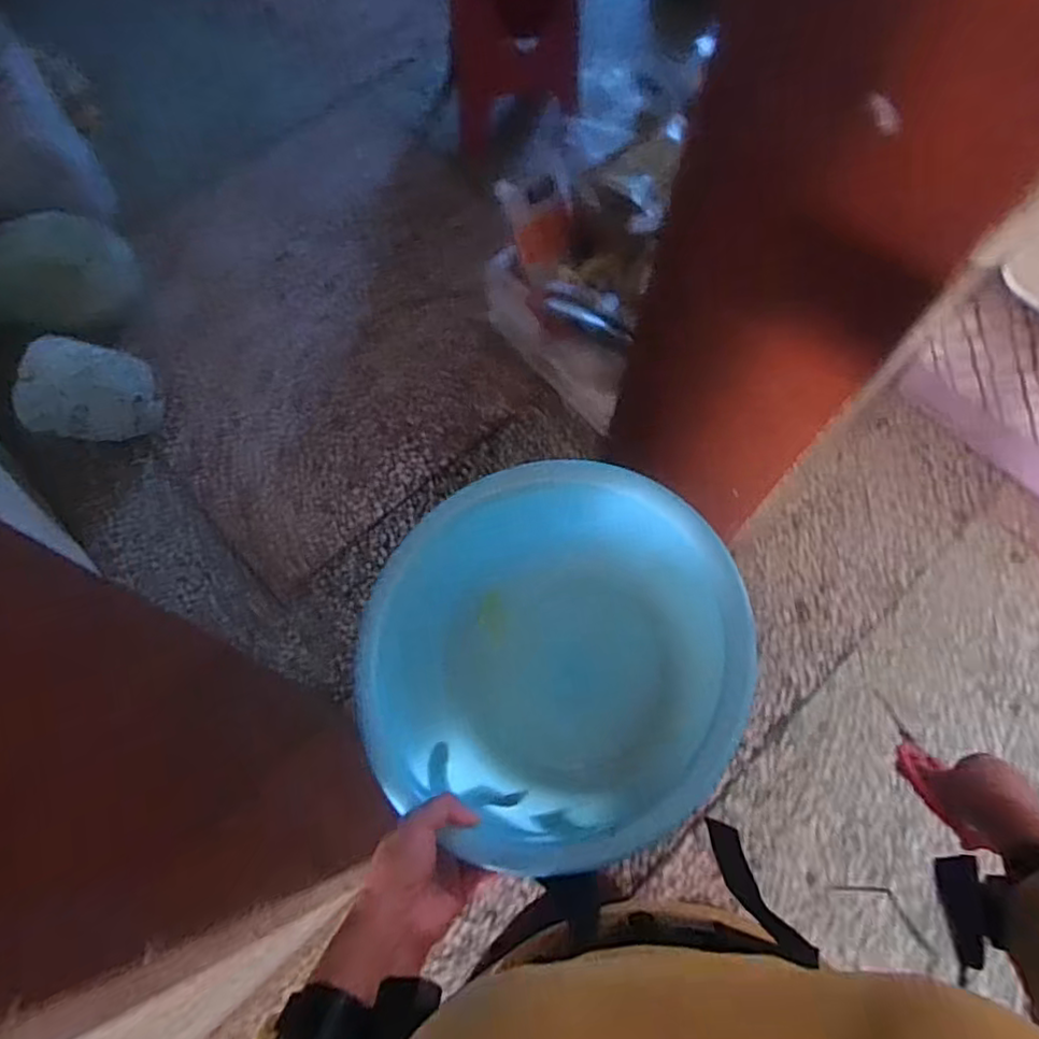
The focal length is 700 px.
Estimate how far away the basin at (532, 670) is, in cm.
57.1
